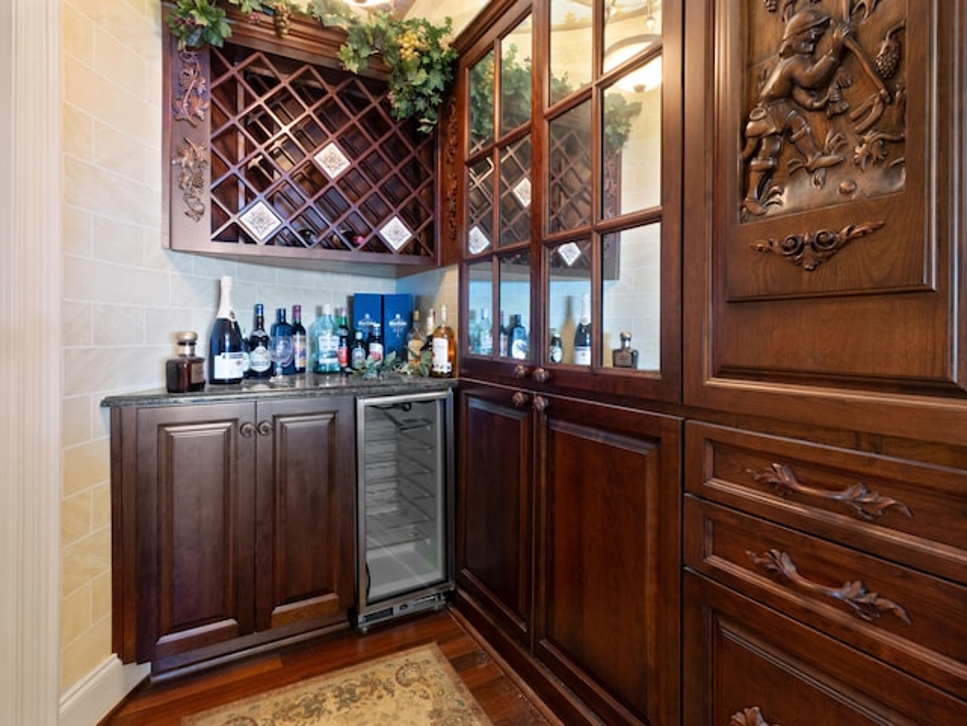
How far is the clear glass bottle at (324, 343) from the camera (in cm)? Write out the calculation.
Endpoints: (323, 304), (325, 373)
Actual size ≈ 32.7 cm
Size in pixels = sqrt((325 - 323)^2 + (373 - 304)^2) = 69 px
Focal length ≈ 480 px
Distance = focal length * actual size / size in pixels = 480 * 32.7 / 69 = 227.5 cm
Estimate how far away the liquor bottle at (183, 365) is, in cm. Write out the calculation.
Endpoints: (183, 331), (186, 392)
Actual size ≈ 20.8 cm
Size in pixels = sqrt((186 - 183)^2 + (392 - 331)^2) = 61 px
Distance = focal length * actual size / size in pixels = 480 * 20.8 / 61 = 163.7 cm
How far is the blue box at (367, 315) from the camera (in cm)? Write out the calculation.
Endpoints: (368, 293), (368, 340)
Actual size ≈ 23.6 cm
Size in pixels = 340 - 293 = 47 px
Distance = focal length * actual size / size in pixels = 480 * 23.6 / 47 = 241.0 cm
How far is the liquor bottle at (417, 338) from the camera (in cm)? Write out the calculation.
Endpoints: (419, 310), (409, 363)
Actual size ≈ 25.6 cm
Size in pixels = sqrt((419 - 409)^2 + (363 - 310)^2) = 54 px
Distance = focal length * actual size / size in pixels = 480 * 25.6 / 54 = 227.6 cm
